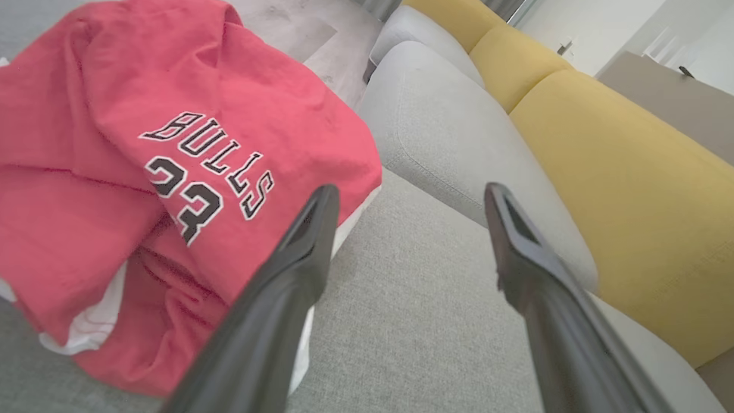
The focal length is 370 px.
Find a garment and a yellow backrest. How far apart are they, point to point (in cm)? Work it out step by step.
Garment: at (131, 154), depth ≈ 14.7 cm
Yellow backrest: at (703, 248), depth ≈ 69.7 cm
Gap in the image plane ≈ 69.4 cm
Depth gap = 69.7 - 14.7 = 55.0 cm
Straight-line distance = sqrt(gap in the image plane^2 + depth gap^2) = sqrt(69.4^2 + 55.0^2) = 88.6 cm
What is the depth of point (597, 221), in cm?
92.3
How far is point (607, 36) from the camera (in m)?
1.933
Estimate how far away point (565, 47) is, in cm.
226.8
